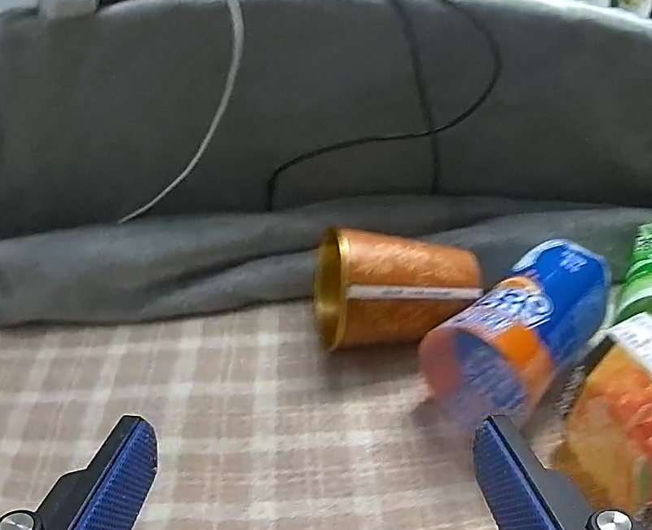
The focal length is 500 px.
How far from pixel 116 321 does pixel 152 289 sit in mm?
35

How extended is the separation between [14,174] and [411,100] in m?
0.28

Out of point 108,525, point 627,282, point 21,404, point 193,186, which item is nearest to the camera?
point 108,525

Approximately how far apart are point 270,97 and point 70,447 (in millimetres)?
237

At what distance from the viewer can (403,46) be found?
287 millimetres

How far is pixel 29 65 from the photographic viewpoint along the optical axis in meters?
0.27

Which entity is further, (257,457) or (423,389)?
(423,389)

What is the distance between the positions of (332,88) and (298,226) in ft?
0.30

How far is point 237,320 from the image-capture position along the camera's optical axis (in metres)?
0.31

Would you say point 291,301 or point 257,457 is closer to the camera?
point 257,457

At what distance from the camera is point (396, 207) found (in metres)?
0.34

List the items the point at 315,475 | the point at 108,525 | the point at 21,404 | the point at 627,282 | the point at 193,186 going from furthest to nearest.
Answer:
1. the point at 193,186
2. the point at 627,282
3. the point at 21,404
4. the point at 315,475
5. the point at 108,525

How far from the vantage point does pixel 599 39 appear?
28.8 cm

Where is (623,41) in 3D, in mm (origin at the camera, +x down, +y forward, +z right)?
(-162, 288, 212)

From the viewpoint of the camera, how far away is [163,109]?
0.981ft

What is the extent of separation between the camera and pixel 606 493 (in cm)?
18.5

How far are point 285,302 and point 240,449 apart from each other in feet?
0.38

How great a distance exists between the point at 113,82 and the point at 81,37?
3.9 cm

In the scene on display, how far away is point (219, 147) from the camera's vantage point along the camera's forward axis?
1.043ft

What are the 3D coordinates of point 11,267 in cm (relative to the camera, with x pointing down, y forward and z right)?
(-0.1, 28.6, -20.8)

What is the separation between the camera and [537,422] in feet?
0.81

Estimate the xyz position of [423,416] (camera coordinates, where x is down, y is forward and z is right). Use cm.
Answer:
(8.0, 25.4, 5.2)

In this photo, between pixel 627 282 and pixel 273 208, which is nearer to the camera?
pixel 627 282
